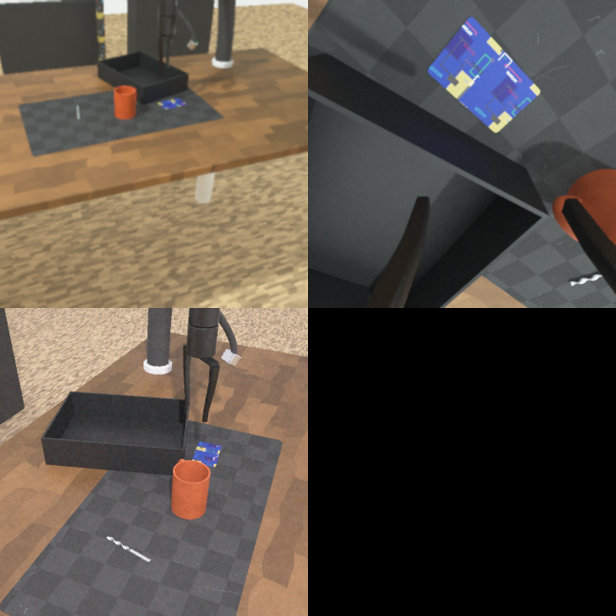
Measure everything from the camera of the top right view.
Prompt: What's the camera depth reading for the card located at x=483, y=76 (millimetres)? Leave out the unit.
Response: 192

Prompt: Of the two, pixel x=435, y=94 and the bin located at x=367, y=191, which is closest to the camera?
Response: pixel x=435, y=94

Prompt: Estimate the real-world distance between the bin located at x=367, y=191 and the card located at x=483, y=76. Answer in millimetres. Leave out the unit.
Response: 173

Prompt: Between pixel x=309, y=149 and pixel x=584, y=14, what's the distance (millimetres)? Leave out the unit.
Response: 269

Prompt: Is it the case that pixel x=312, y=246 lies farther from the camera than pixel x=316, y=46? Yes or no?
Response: Yes

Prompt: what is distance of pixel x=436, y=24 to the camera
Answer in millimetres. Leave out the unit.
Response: 172

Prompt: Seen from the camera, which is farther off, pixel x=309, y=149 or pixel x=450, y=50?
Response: pixel x=309, y=149

